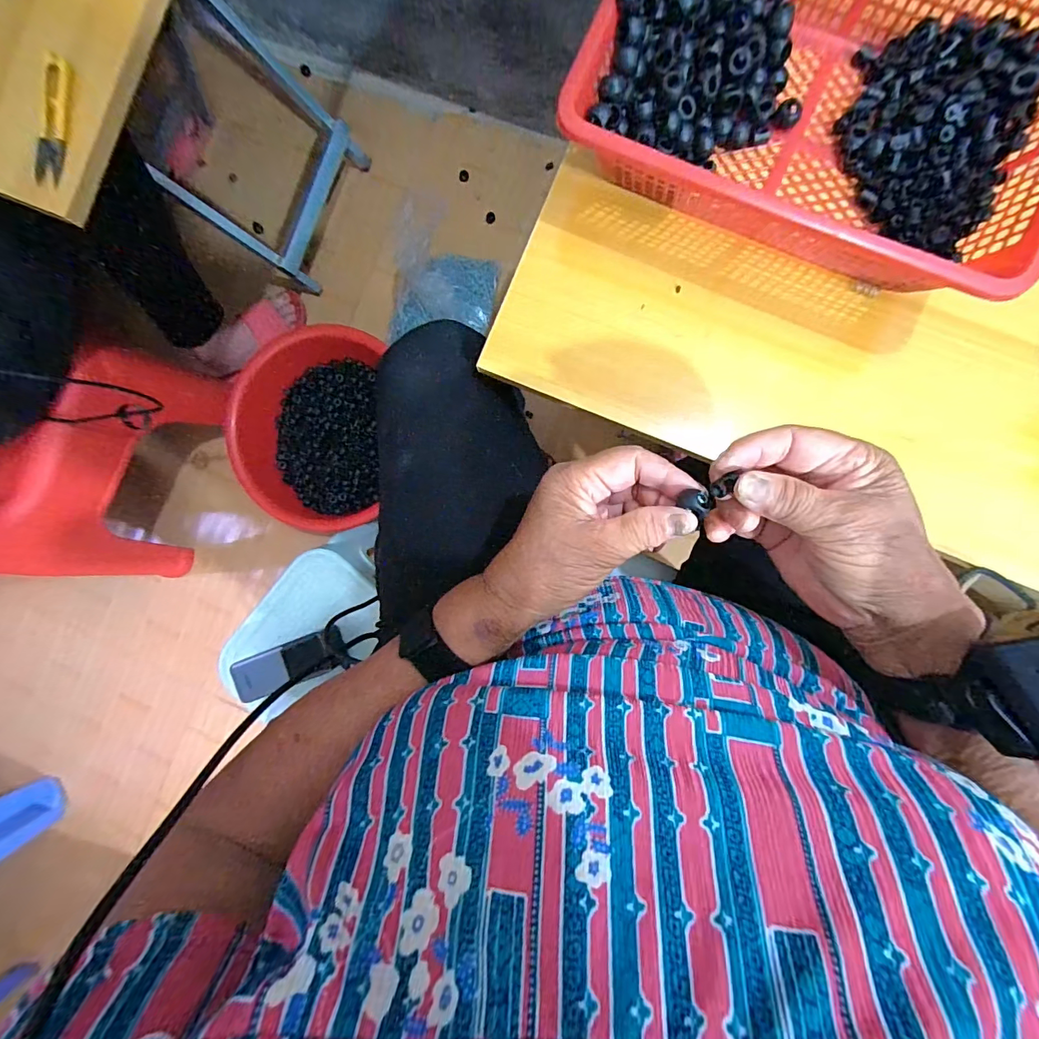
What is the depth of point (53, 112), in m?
0.38
